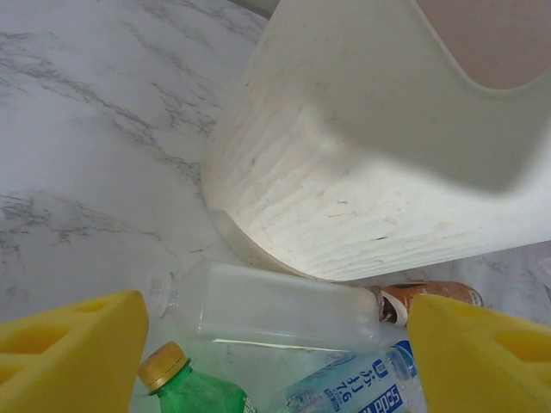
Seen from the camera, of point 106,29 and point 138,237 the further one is point 106,29.
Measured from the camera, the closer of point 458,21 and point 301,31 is point 458,21.
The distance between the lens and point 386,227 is 19 centimeters.
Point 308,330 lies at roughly 28 centimeters from the camera.
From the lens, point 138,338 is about 9 centimeters away.
